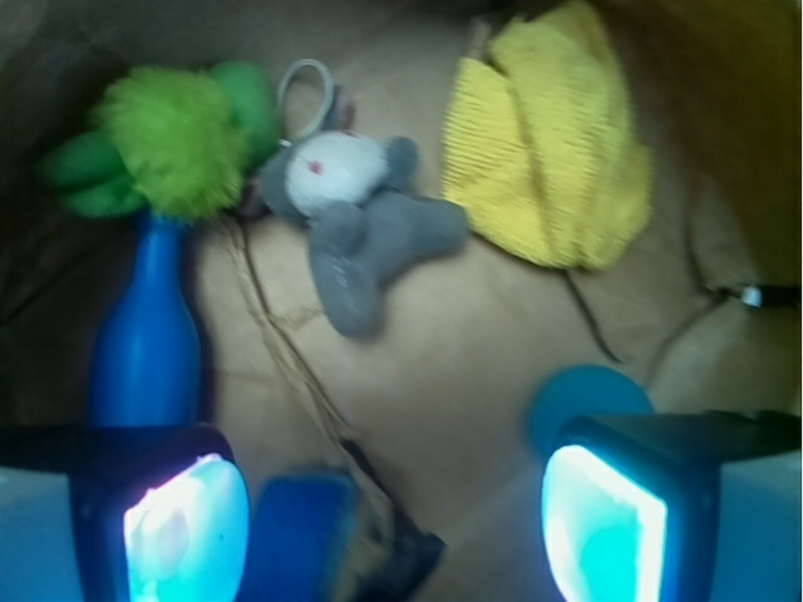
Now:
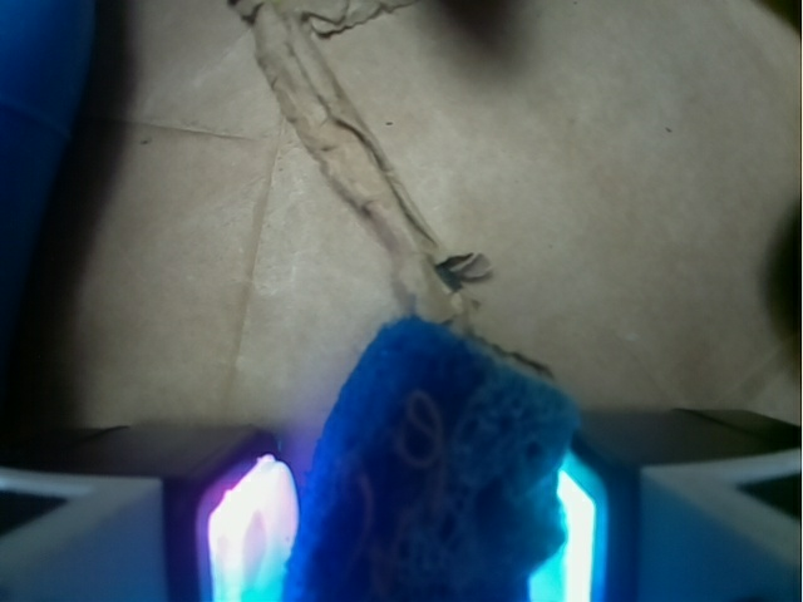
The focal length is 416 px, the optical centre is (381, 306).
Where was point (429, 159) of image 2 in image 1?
[341, 383]
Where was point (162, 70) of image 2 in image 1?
[219, 345]
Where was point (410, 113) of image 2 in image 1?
[332, 362]
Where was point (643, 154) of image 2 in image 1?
[442, 372]
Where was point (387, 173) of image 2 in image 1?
[322, 390]
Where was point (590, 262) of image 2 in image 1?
[416, 425]
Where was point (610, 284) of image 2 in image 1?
[426, 434]
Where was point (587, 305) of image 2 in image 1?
[415, 444]
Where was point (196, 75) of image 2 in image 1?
[235, 348]
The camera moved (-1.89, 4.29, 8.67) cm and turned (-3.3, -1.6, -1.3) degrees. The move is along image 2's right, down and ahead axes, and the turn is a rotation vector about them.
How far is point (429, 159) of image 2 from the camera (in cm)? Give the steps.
Match in image 1: (341, 383)
Lens distortion: small
With the camera's turn undone = (341, 383) rotated by (3.3, 1.6, 1.3) degrees = (352, 358)
Disparity in y = 358 - 159 = 199 px
Pixels from centre = 358 - 306 = 52 px
Depth = (focal length · move down - pixels from centre · move ahead) / disparity = (416 · 4.29 - 52 · 8.67) / 199 = (1784.64 - 450.84) / 199 = 1333.8 / 199 = 6.7 cm
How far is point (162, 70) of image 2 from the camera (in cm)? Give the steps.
Match in image 1: (219, 345)
Lens distortion: too large to triangulate
Depth ≈ 6.4 cm
